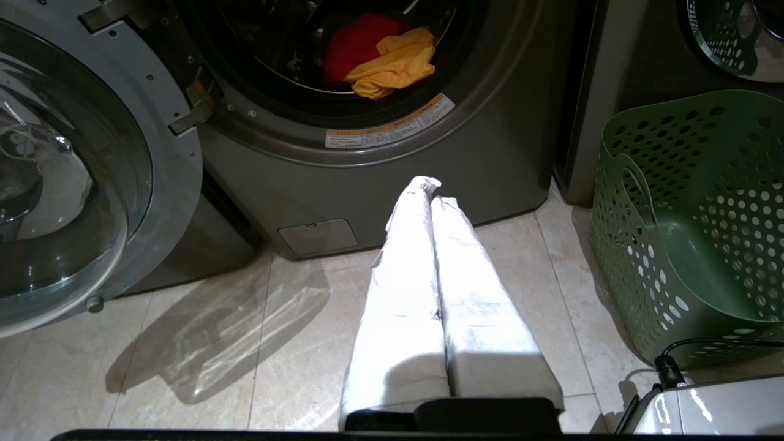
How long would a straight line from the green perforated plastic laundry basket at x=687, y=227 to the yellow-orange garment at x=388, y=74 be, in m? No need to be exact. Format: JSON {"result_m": 0.69}
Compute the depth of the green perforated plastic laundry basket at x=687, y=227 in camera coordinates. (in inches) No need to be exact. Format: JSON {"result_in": 32}
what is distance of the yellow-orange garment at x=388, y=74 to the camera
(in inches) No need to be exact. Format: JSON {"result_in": 28}
